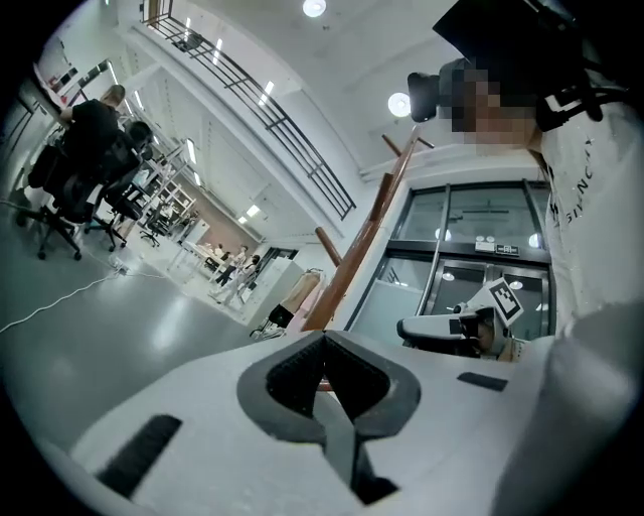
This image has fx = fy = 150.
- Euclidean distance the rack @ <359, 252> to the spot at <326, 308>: 0.11 m
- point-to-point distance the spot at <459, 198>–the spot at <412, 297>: 2.59 m
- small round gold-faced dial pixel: not found
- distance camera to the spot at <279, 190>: 2.93 m
